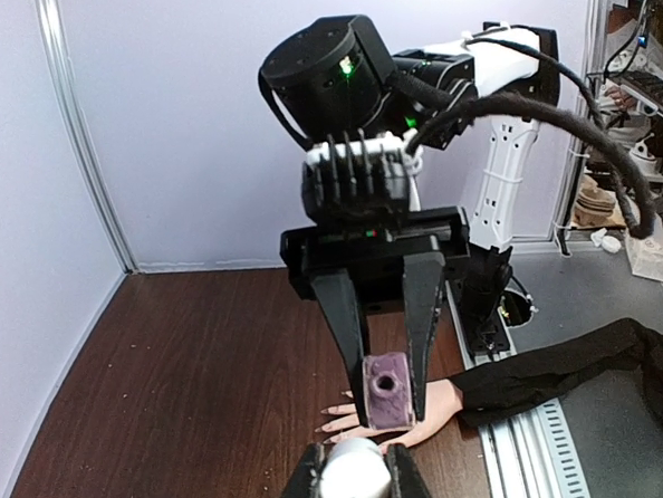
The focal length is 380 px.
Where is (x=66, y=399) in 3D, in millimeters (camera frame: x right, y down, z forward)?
(-472, 256, 514)

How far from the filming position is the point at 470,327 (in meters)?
0.57

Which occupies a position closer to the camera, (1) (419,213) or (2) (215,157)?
(1) (419,213)

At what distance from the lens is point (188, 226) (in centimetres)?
79.1

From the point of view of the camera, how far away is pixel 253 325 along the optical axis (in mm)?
635

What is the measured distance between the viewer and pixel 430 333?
0.17m

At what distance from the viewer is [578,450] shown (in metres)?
0.37

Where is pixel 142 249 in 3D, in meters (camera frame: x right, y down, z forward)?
(-0.459, -0.002, 0.835)

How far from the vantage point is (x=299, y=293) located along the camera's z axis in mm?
213

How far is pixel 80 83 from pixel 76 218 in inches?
11.18

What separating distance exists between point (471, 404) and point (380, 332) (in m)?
0.20

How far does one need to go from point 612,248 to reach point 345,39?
812 mm

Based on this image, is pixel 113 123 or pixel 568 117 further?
pixel 113 123

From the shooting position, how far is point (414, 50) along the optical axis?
0.29m

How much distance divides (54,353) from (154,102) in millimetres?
519

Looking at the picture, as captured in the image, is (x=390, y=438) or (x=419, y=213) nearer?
(x=419, y=213)

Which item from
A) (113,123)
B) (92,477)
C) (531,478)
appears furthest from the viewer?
(113,123)

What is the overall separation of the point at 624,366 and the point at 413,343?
1.676ft

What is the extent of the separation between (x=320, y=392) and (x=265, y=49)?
0.56m

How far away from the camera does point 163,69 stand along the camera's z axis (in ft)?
1.98

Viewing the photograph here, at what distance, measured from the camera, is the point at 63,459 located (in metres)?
0.42

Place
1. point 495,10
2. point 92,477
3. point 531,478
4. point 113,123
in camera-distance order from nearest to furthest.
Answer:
point 531,478, point 92,477, point 495,10, point 113,123

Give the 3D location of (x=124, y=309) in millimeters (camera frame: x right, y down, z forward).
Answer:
(-434, 122, 699)
